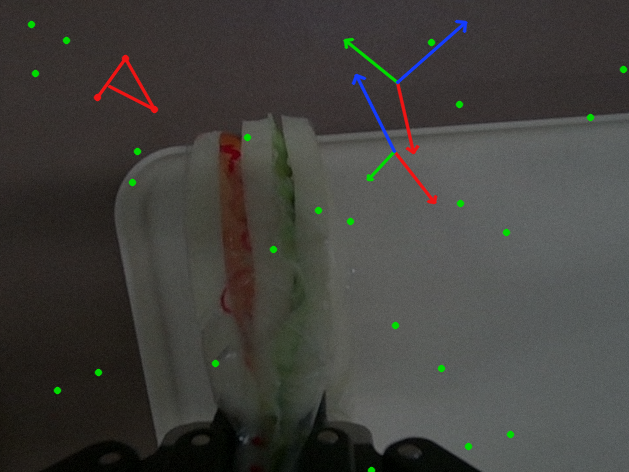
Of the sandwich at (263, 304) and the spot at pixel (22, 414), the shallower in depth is the sandwich at (263, 304).
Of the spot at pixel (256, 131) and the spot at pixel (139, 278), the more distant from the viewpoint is the spot at pixel (139, 278).
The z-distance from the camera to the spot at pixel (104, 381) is 10.9 inches.
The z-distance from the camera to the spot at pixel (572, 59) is 9.7 inches.
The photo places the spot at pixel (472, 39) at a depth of 9.5 inches.
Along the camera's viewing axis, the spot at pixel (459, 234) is 10.5 inches out.
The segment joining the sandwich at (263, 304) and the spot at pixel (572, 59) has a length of 8.3 inches.
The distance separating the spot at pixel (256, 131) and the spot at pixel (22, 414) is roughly 8.9 inches.
